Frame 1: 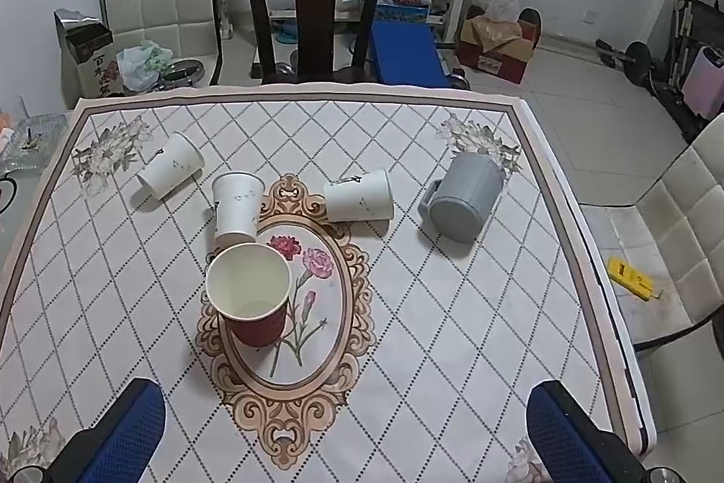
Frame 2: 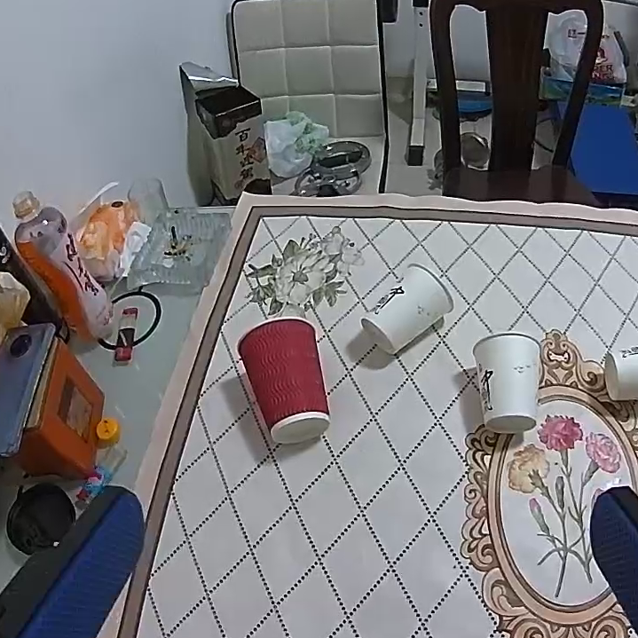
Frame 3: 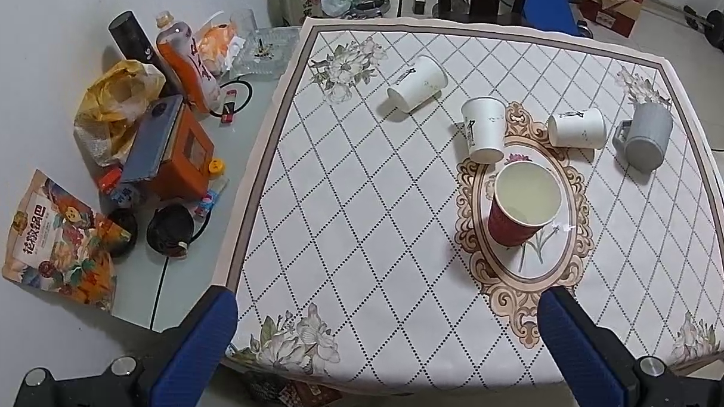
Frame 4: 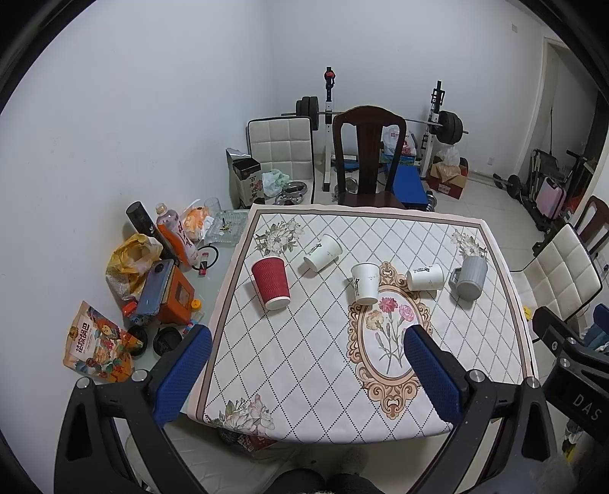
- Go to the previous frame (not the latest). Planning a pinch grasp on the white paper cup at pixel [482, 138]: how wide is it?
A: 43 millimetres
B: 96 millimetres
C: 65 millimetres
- C: 65 millimetres
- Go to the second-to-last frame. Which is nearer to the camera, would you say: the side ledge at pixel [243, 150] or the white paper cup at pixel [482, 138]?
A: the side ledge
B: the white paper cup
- B: the white paper cup
